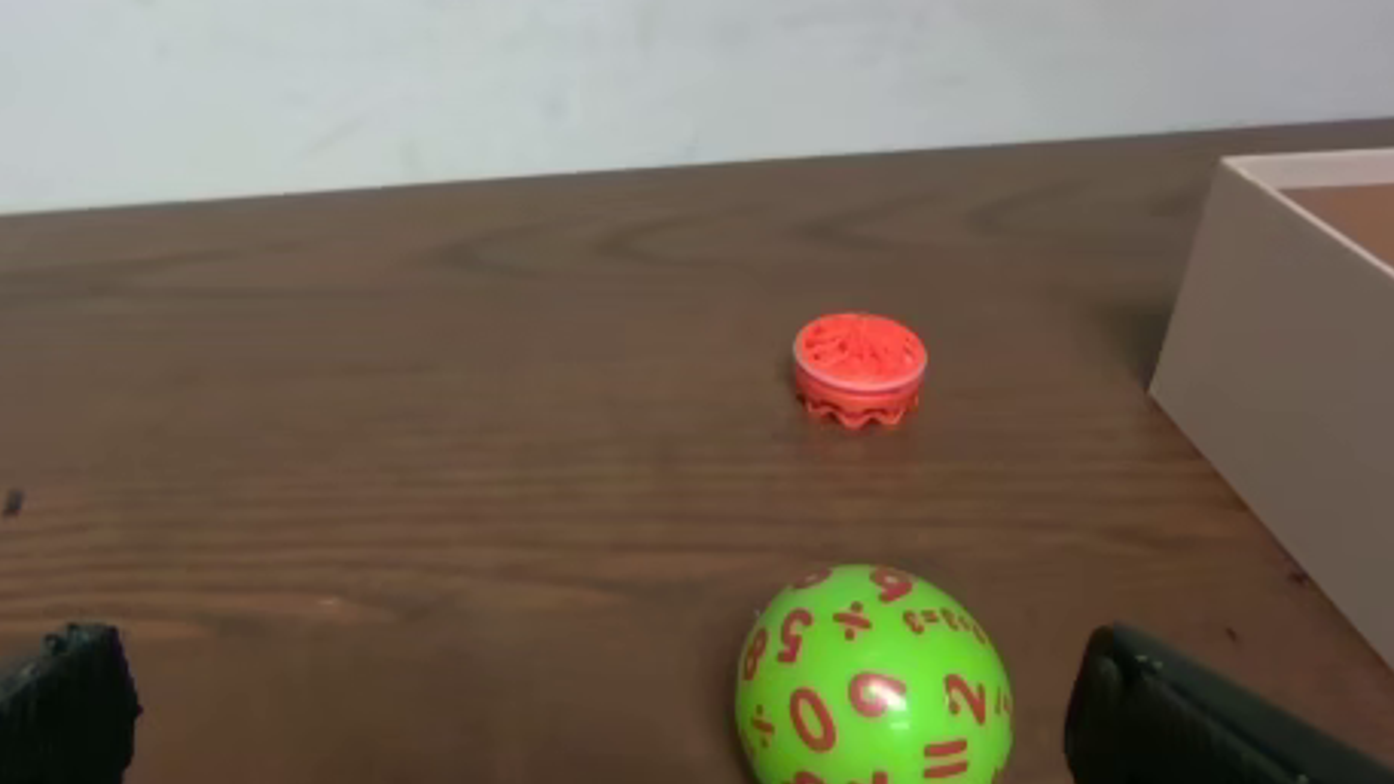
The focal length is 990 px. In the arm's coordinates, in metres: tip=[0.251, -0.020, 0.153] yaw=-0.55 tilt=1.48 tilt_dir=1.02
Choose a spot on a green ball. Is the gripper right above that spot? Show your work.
Green ball: pixel (870, 718)
Where the gripper would land: below the picture
Error right in the picture ~ 0.059 m
Error up in the picture ~ 0.075 m
Picture right, in the arm's axes = (cos(yaw), sin(yaw)) = (cos(-0.55), sin(-0.55)) = (0.853, -0.523)
Picture up, in the arm's axes = (-sin(yaw), cos(yaw)) = (0.523, 0.853)
Move = error right * picture right + error up * picture up = 0.059 * (0.853, -0.523) + 0.075 * (0.523, 0.853) = (0.090, 0.033) m
New position = tip + move = (0.251, -0.020) + (0.090, 0.033) = (0.341, 0.013) m
Distance to move = sqrt(0.090**2 + 0.033**2) = 0.096 m
Lined up (within 0.02 m)? 0.096 >= 0.02, so no
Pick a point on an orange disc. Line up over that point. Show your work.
Orange disc: pixel (858, 352)
Where the gripper would land: below the picture
Error right in the picture ~ 0.103 m
Error up in the picture ~ 0.266 m
Picture right, in the arm's axes = (cos(yaw), sin(yaw)) = (cos(-0.55), sin(-0.55)) = (0.853, -0.523)
Picture up, in the arm's axes = (-sin(yaw), cos(yaw)) = (0.523, 0.853)
Move = error right * picture right + error up * picture up = 0.103 * (0.853, -0.523) + 0.266 * (0.523, 0.853) = (0.227, 0.173) m
New position = tip + move = (0.251, -0.020) + (0.227, 0.173) = (0.478, 0.153) m
Distance to move = sqrt(0.227**2 + 0.173**2) = 0.285 m
Lined up to begin with (within 0.02 m)? 0.285 >= 0.02, so no
